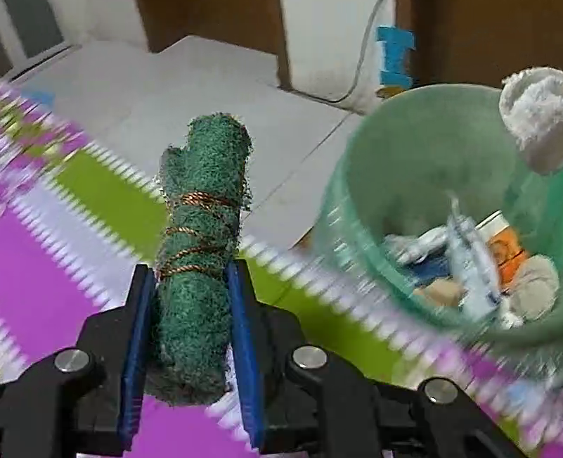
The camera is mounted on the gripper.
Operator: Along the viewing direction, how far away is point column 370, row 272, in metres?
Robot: Relative to the camera, point column 370, row 272 sits at a depth of 0.260m.
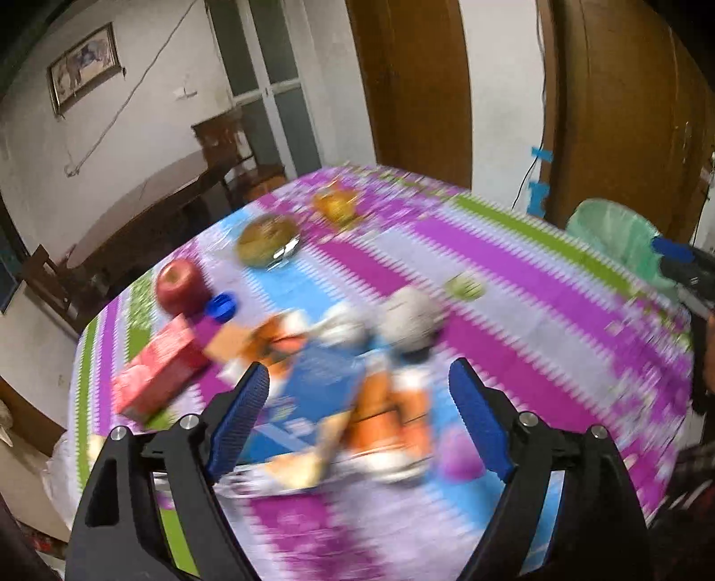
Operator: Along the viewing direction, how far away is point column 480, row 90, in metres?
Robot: Relative to the camera, point column 480, row 90 sits at a depth of 1.065m.
